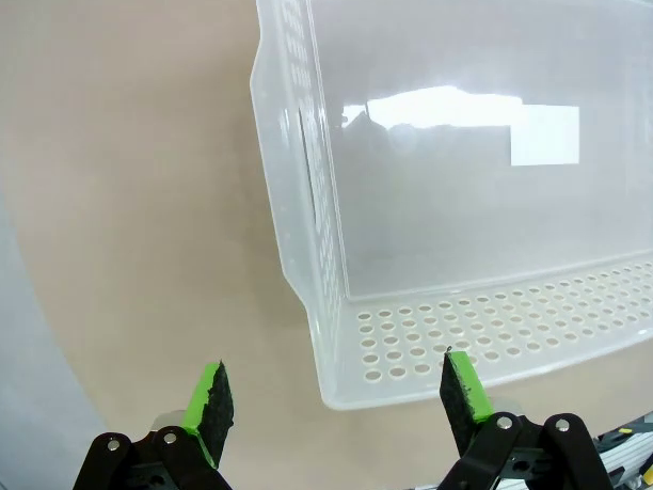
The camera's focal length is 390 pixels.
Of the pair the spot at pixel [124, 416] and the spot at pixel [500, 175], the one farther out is the spot at pixel [124, 416].
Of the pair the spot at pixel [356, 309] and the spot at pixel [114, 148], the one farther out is the spot at pixel [356, 309].
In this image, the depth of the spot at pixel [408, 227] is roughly 223 mm.
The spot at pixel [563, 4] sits 179 mm from the camera.
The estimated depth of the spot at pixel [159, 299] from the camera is 224 mm.
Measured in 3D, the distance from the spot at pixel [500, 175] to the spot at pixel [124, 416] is 323 mm.
